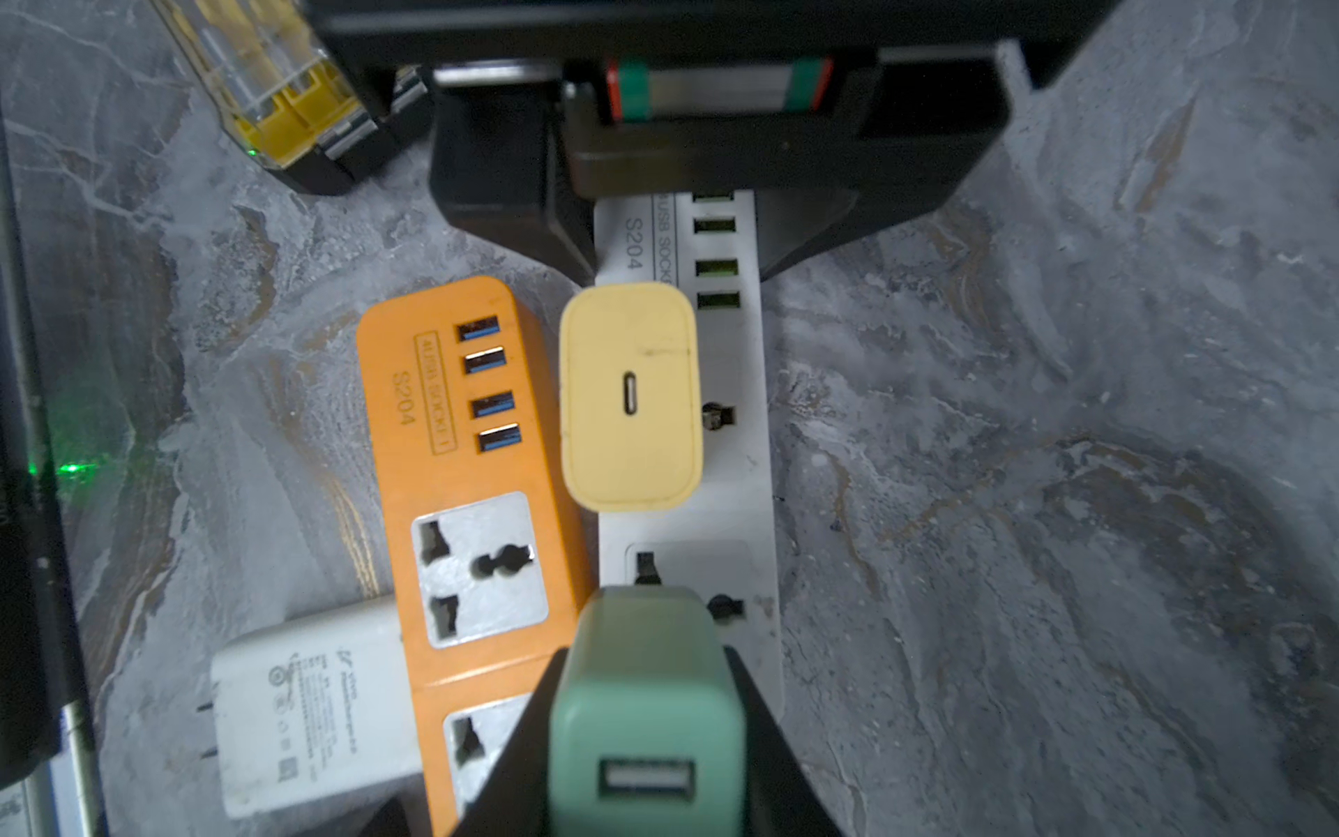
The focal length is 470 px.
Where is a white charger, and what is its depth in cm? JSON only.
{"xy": [312, 709], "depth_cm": 13.0}
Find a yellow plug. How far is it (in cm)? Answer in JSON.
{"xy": [629, 398], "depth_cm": 9.3}
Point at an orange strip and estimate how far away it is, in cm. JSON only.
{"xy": [463, 450], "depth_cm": 13.3}
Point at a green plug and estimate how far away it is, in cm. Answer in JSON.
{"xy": [644, 718], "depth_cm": 6.1}
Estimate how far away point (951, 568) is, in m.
0.156
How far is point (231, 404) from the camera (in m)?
0.162
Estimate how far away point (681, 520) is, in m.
0.126
